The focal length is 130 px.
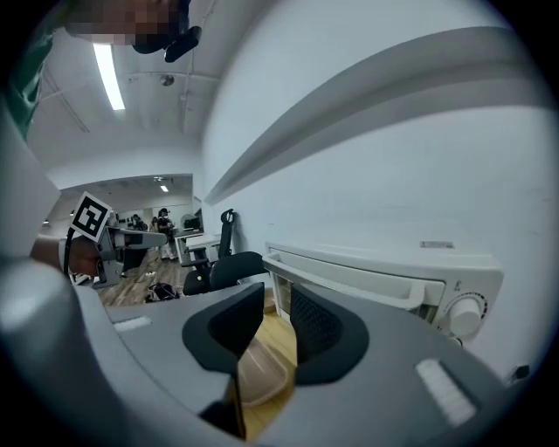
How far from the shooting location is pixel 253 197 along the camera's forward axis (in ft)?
3.814

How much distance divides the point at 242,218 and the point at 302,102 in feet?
3.839

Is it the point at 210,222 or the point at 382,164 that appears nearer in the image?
the point at 382,164

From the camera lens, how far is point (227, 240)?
1324mm

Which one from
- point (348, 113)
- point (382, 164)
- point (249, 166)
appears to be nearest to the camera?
point (382, 164)

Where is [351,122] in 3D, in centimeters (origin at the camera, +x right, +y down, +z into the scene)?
(33.0, -42.0, 45.3)

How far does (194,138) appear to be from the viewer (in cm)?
264.6

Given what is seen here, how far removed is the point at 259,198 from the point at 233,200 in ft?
2.060

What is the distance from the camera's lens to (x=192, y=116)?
2.041 meters

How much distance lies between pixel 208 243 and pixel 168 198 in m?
4.423

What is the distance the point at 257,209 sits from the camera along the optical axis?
1.132 metres

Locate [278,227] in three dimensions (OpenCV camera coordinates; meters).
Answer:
(0.017, 0.060, 0.920)

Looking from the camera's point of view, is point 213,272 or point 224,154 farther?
point 224,154

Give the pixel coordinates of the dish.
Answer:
[262,378]

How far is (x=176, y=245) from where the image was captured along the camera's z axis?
2.847 metres

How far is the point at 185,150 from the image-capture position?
2542mm

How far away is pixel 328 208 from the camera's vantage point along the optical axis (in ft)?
1.973

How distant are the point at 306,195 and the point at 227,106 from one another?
1337 mm
